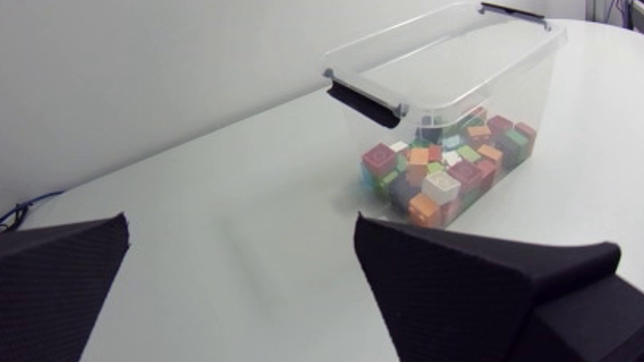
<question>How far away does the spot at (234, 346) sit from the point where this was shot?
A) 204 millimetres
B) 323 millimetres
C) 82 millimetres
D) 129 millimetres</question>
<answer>B</answer>
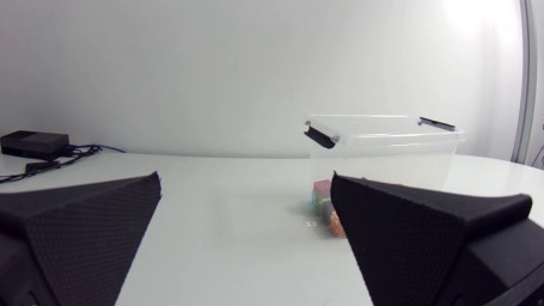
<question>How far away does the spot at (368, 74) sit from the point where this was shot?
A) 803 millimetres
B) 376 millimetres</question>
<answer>A</answer>
